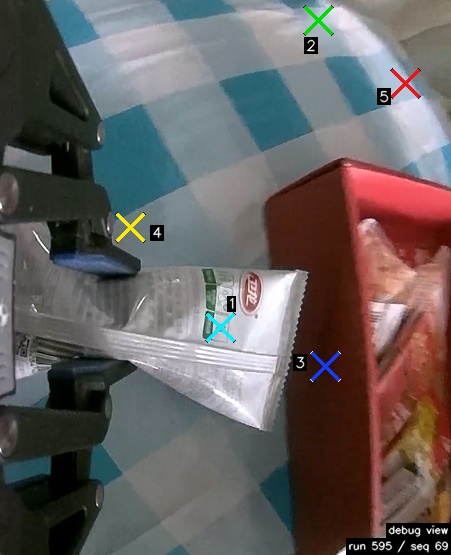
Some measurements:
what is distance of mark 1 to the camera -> Roughly 13.7 cm
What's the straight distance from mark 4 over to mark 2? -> Roughly 27.4 cm
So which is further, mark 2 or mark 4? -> Mark 2
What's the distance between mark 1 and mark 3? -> Roughly 9.3 cm
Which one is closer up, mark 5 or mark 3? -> Mark 3
